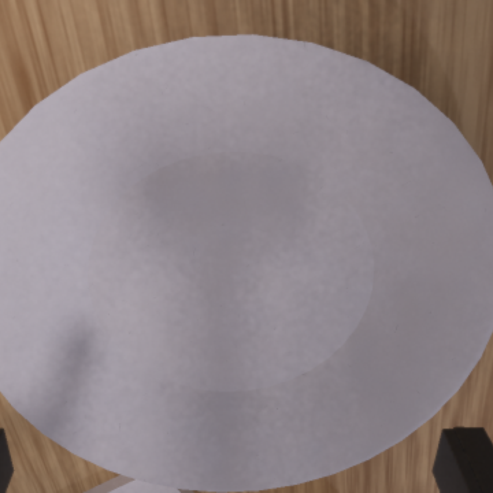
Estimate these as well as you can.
How far is the fingertip position from the plate at (232, 263), in millimetres? approx. 123 mm
How much lateral travel brings the tool tip in line with the spot at pixel (347, 208), in millimetres? right: 45 mm
In this camera frame, is the spot at pixel (275, 155) above or below where the gripper is pointing, i.e. should it move up or down? up
Still short of the spot at pixel (275, 155) after the jaws advance 200 mm straight ahead? Reply YES or NO. NO
If the hand keeps moving straight where it points, how far until the fingertips are level with the spot at pixel (347, 208), in millimetres? approx. 119 mm
The spot at pixel (275, 155), left or right of the fingertips, and how much, in millimetres? right: 18 mm
